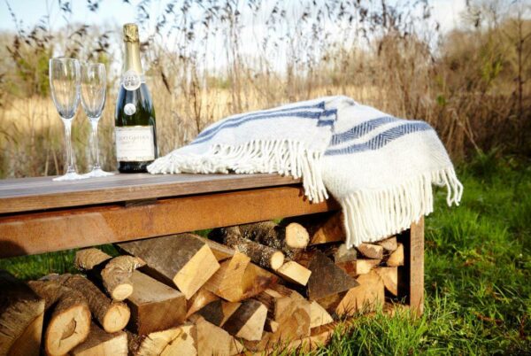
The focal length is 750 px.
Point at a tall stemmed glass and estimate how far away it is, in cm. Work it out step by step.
Location: (65, 103)
Edge pixels: (64, 58), (70, 180)
Apparent size = √((70 - 64)² + (180 - 58)²) = 122 px
Actual size ≈ 23.4 cm
Depth = focal length · actual size / apparent size = 750 · 23.4 / 122 = 143.9 cm
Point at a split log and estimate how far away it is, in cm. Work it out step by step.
Location: (176, 259)
Edge pixels: (119, 243), (215, 271)
Apparent size = √((215 - 119)² + (271 - 243)²) = 100 px
Actual size ≈ 18.4 cm
Depth = focal length · actual size / apparent size = 750 · 18.4 / 100 = 138.0 cm
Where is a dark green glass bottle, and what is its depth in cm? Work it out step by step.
Location: (134, 112)
Edge pixels: (132, 24), (135, 171)
Apparent size = √((135 - 132)² + (171 - 24)²) = 147 px
Actual size ≈ 32.2 cm
Depth = focal length · actual size / apparent size = 750 · 32.2 / 147 = 164.3 cm
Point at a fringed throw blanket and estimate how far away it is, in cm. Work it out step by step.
Location: (331, 160)
Edge pixels: (156, 160), (458, 181)
Apparent size = √((458 - 156)² + (181 - 160)²) = 303 px
Actual size ≈ 61.0 cm
Depth = focal length · actual size / apparent size = 750 · 61.0 / 303 = 151.0 cm
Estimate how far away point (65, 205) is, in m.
1.208
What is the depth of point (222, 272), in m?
1.408
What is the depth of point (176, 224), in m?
1.324
